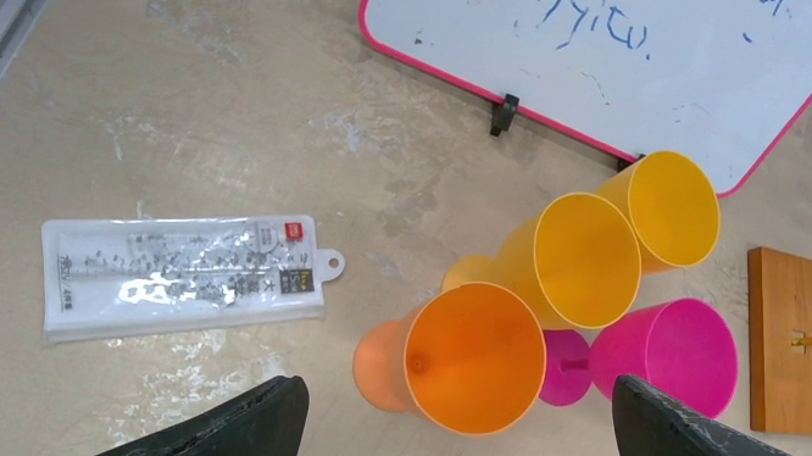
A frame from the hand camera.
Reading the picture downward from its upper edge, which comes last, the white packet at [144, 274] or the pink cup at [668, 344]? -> the pink cup
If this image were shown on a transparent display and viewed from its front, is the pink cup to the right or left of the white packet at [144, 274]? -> right
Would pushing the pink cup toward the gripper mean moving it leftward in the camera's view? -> yes
